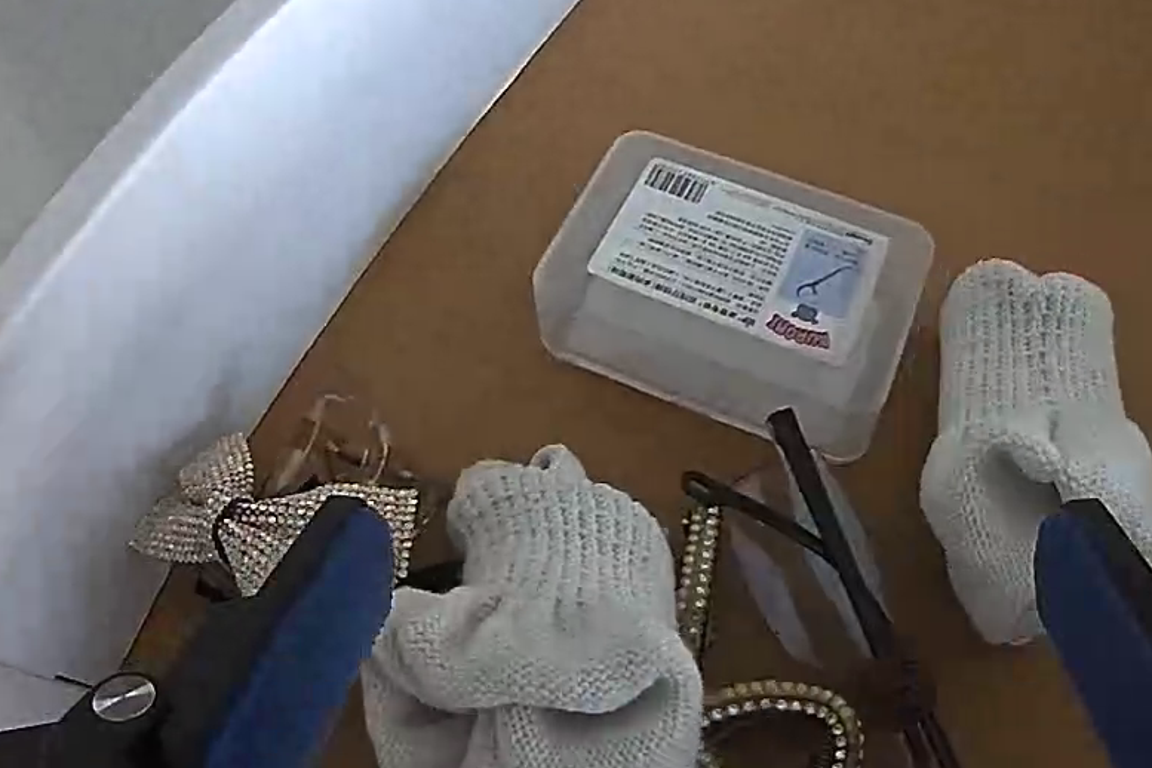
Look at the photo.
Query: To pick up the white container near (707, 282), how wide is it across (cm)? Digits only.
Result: 6.5
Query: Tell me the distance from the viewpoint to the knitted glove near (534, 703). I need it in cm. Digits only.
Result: 13.8
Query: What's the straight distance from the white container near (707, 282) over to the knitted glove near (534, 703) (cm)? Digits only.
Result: 11.4
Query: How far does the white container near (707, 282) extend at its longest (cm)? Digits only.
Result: 9.2
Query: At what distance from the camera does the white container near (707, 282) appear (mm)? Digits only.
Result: 224
